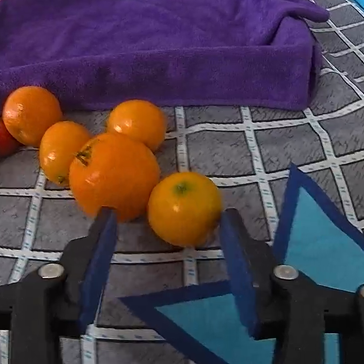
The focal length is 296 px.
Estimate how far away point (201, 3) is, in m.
0.29
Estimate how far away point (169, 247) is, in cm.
13.0
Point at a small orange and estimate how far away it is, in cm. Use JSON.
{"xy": [183, 207], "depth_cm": 11.4}
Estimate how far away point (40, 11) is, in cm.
32.1
